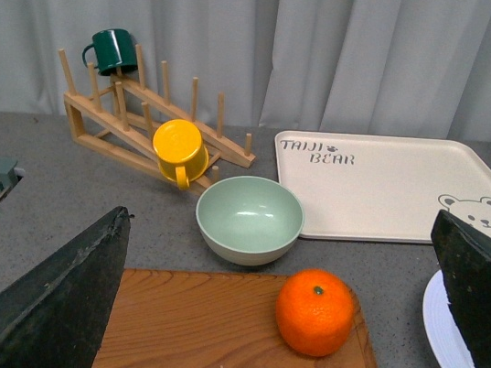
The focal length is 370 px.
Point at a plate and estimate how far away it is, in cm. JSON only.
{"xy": [450, 350], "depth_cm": 35.0}
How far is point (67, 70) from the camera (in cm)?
58.5
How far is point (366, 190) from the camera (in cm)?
59.8
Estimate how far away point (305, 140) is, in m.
0.72
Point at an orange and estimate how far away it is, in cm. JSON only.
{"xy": [314, 299], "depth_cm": 33.3}
